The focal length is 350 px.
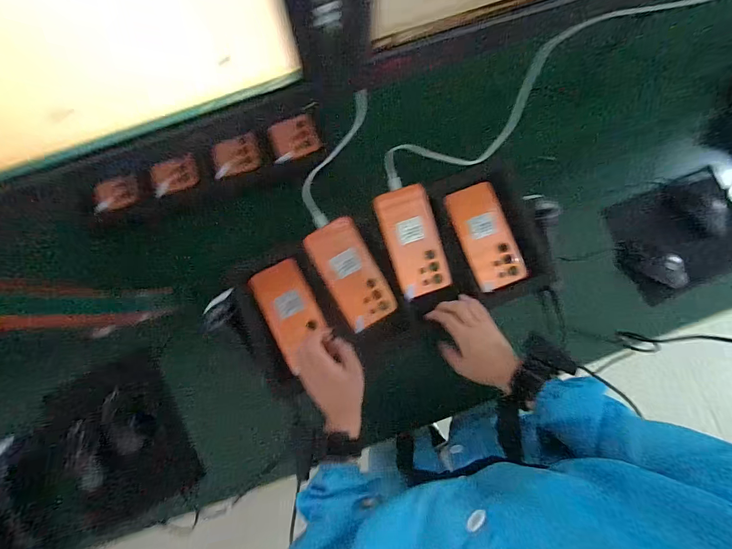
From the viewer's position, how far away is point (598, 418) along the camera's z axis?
0.388 meters

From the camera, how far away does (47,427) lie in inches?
24.39

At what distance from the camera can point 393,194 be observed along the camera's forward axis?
21.56 inches

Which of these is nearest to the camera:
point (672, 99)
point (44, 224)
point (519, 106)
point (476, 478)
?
point (476, 478)

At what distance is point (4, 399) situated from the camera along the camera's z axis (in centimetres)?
58.8

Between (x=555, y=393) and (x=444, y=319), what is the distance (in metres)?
0.171

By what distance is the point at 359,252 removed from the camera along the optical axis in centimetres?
54.6

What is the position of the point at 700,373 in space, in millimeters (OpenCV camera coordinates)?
(1234, 365, 1287)

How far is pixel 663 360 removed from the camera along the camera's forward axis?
1.305 meters

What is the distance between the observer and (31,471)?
600 mm

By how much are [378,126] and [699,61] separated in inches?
23.57

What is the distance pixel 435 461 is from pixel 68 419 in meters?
0.660

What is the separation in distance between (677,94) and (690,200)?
19.3 cm

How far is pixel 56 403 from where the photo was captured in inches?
24.94

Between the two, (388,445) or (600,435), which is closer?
(600,435)

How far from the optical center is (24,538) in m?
0.596

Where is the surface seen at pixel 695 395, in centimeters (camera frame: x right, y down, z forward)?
(123.7, 45.4, 130.8)

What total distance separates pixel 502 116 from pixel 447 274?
0.238m

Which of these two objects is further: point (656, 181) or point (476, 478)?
point (656, 181)

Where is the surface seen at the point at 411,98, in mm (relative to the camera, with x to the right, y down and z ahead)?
(66, -252, 499)

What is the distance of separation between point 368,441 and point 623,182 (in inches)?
27.09

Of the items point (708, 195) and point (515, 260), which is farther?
point (708, 195)

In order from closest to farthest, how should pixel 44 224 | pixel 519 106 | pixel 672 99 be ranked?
pixel 519 106 → pixel 44 224 → pixel 672 99
